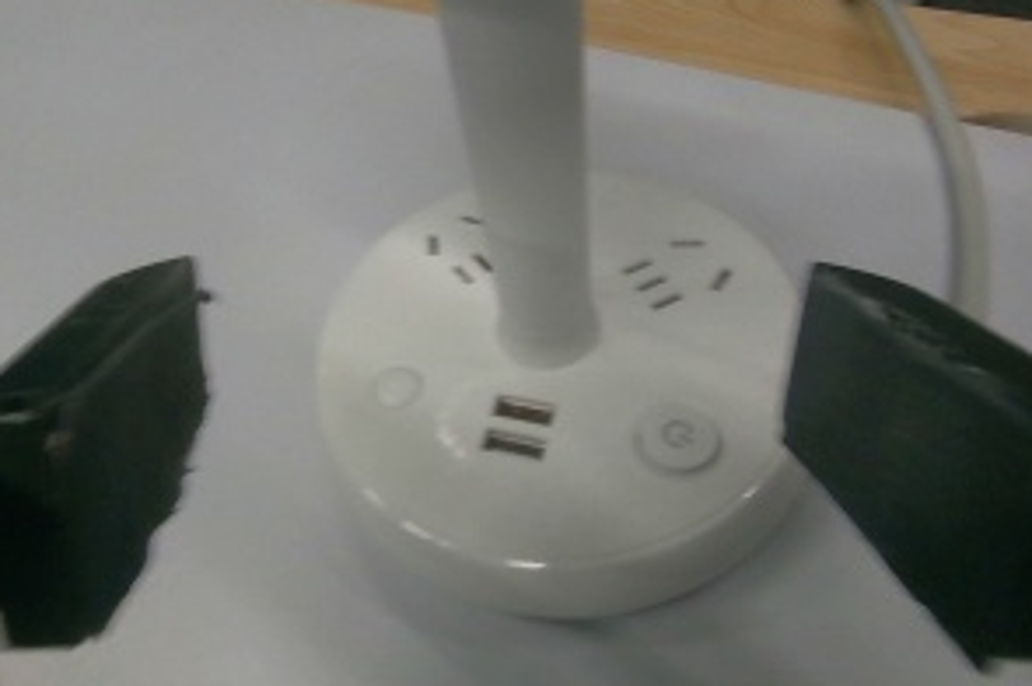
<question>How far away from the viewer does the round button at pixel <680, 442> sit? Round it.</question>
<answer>15 centimeters.</answer>
